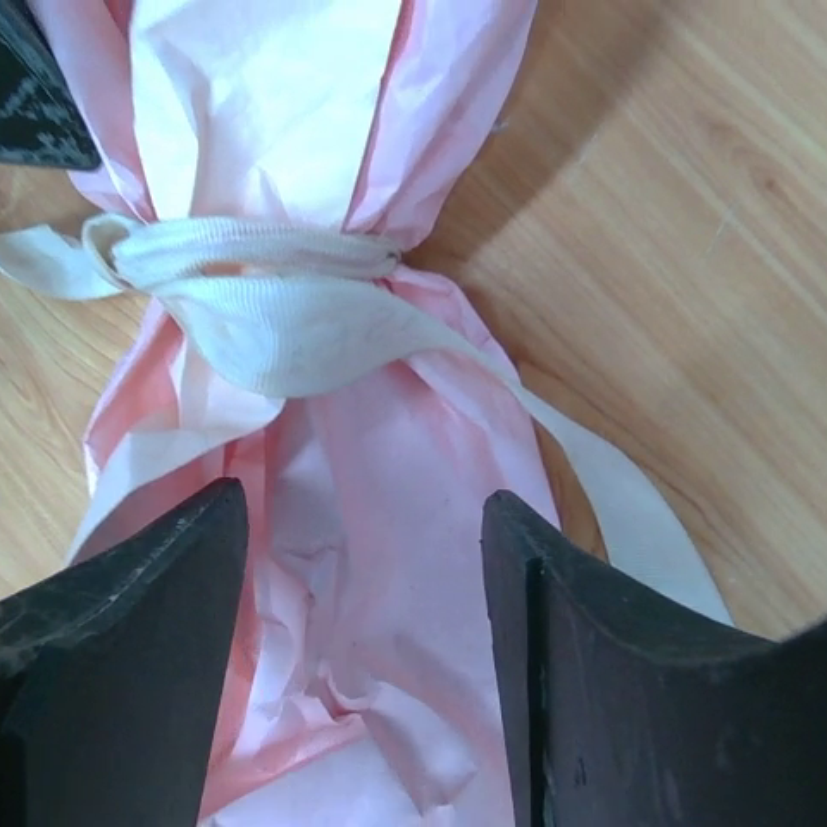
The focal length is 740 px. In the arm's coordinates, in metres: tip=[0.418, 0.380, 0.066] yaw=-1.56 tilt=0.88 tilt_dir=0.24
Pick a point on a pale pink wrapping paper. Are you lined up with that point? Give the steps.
Pale pink wrapping paper: pixel (359, 741)
Going straight down, the gripper lands at: (386, 487)
Gap right in the picture ≈ -0.004 m
Gap up in the picture ≈ -0.054 m
Picture right, in the arm's axes = (cos(yaw), sin(yaw)) = (cos(-1.56), sin(-1.56)) = (0.011, -1.000)
Picture up, in the arm's axes = (-sin(yaw), cos(yaw)) = (1.000, 0.011)
Move = gap right × picture right + gap up × picture up = -0.004 × (0.011, -1.000) + (-0.054) × (1.000, 0.011) = (-0.054, 0.003) m
New position = tip + move = (0.418, 0.380) + (-0.054, 0.003) = (0.364, 0.383) m
Length of the move = √((-0.054)² + 0.003²) = 0.054 m
Lined up (within 0.02 m)? 0.054 ≥ 0.02, so no
